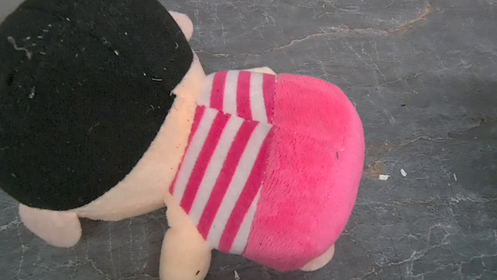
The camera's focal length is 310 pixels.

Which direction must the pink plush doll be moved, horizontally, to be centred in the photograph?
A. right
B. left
A

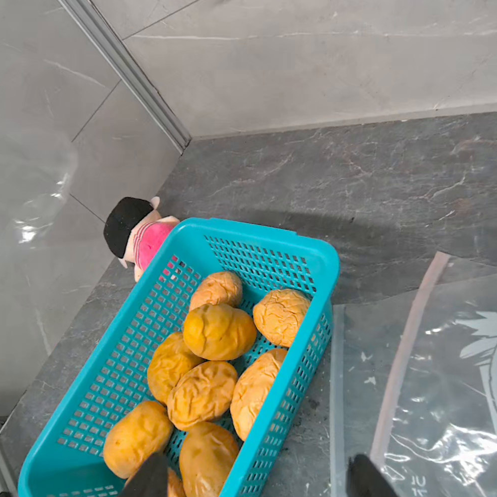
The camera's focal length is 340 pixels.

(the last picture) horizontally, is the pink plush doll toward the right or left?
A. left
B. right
A

